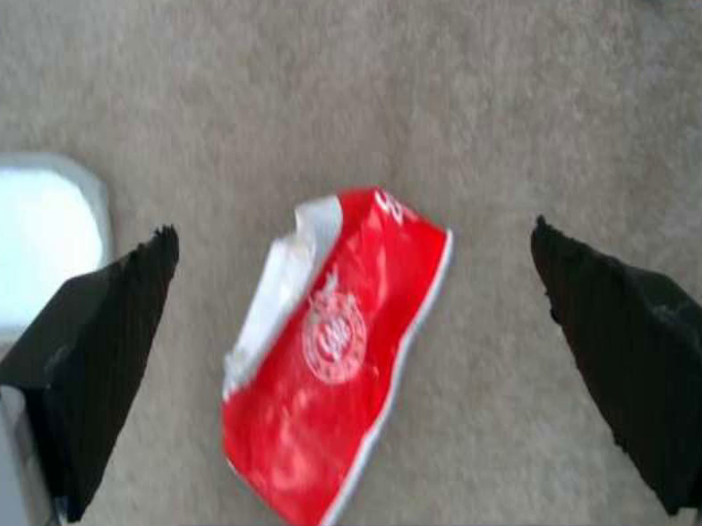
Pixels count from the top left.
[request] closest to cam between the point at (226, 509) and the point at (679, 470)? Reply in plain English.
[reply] In the comparison between the point at (226, 509) and the point at (679, 470), the closer to the camera is the point at (679, 470).
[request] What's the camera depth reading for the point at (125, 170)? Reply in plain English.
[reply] The z-distance from the camera to the point at (125, 170) is 275 mm.
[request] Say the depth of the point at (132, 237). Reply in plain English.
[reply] The point at (132, 237) sits 275 mm from the camera.
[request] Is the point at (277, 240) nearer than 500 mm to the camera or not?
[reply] Yes.
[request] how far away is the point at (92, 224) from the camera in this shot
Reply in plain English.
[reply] The point at (92, 224) sits 258 mm from the camera.
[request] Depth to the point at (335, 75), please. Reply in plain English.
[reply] Measured from the camera, the point at (335, 75) is 291 mm away.
